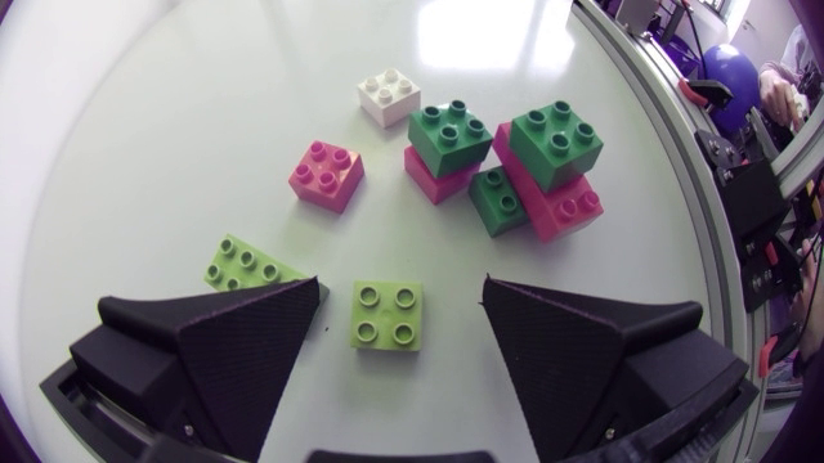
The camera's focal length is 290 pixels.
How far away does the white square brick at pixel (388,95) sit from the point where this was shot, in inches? 6.9
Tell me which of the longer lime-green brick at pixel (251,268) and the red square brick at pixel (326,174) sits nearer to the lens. longer lime-green brick
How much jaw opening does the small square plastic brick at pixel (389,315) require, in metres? 0.030
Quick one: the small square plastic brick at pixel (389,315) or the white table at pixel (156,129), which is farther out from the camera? white table
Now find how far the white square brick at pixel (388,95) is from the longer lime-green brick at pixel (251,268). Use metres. 0.128
